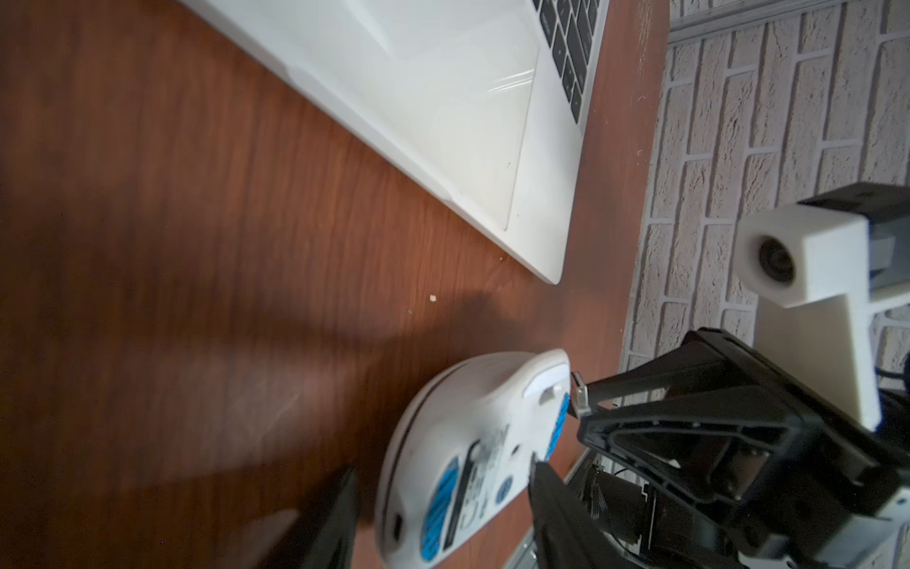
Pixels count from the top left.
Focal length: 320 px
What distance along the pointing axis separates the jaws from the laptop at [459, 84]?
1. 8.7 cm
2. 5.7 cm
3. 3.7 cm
2.
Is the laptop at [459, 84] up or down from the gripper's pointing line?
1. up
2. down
1.
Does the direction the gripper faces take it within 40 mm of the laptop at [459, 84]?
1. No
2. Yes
1.
